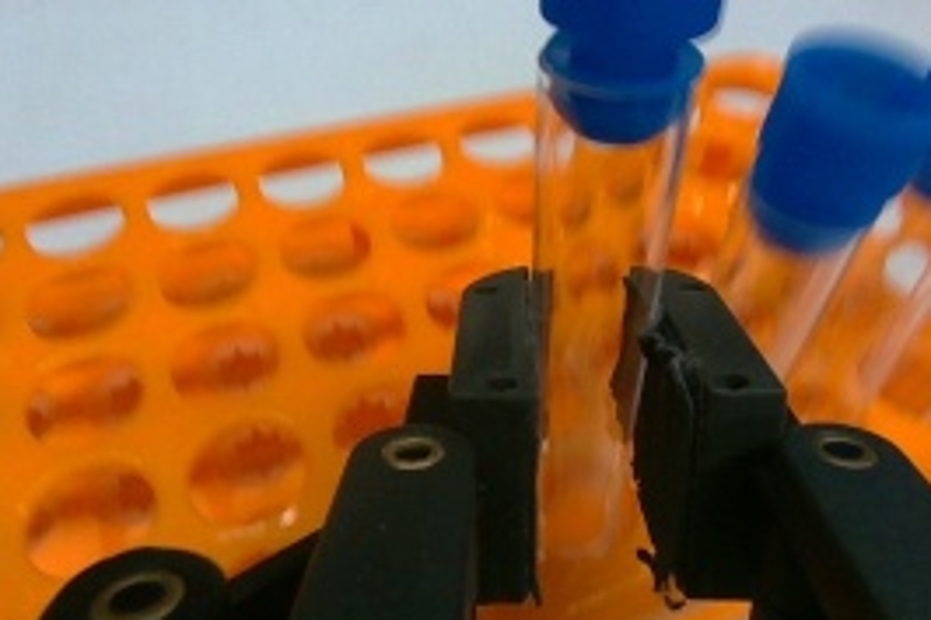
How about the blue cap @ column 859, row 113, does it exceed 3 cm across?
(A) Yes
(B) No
(B) No
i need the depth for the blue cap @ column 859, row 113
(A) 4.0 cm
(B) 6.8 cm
(B) 6.8 cm
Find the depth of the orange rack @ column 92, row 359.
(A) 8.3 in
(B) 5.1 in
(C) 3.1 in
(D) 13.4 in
(B) 5.1 in
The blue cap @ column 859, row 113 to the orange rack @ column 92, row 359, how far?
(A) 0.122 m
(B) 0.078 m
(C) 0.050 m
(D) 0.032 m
(A) 0.122 m
